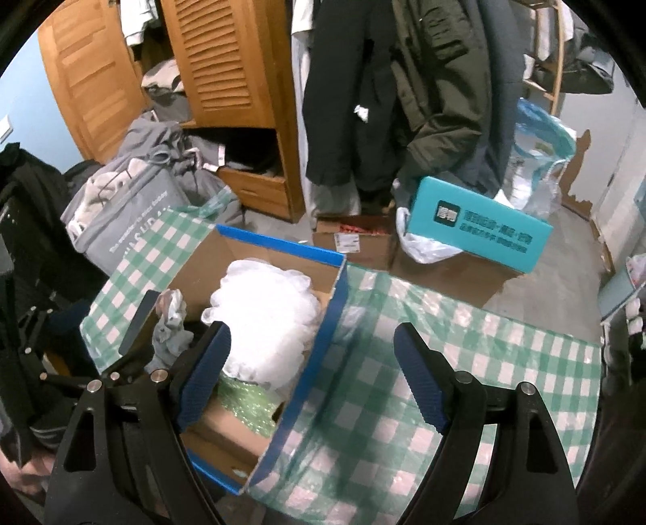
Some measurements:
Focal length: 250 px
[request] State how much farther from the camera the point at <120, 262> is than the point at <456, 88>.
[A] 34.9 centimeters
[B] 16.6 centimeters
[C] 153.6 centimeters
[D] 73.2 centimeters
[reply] [B]
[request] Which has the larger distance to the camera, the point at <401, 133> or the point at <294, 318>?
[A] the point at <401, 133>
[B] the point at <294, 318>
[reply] [A]
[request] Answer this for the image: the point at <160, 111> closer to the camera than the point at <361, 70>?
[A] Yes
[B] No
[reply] [B]
